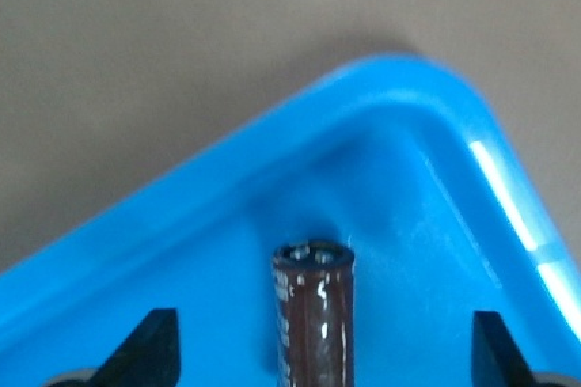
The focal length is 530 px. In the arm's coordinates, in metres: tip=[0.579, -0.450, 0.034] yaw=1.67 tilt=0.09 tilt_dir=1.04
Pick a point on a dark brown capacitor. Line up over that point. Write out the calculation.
Dark brown capacitor: pixel (314, 272)
Going straight down, the gripper lands at: (325, 325)
Offset right in the image: about -0.002 m
Offset up in the image: about 0.018 m
Image right, in the arm's axes = (cos(yaw), sin(yaw)) = (cos(1.67), sin(1.67)) = (-0.099, 0.995)
Image up, in the arm's axes = (-sin(yaw), cos(yaw)) = (-0.995, -0.099)
Move = offset right * image right + offset up * image up = -0.002 * (-0.099, 0.995) + 0.018 * (-0.995, -0.099) = (-0.018, -0.004) m
Target = tip + move = (0.579, -0.450) + (-0.018, -0.004) = (0.561, -0.454) m
Length of the move = sqrt((-0.018)^2 + (-0.004)^2) = 0.018 m
Lined up to begin with (within 0.02 m)? 0.018 < 0.02, so yes
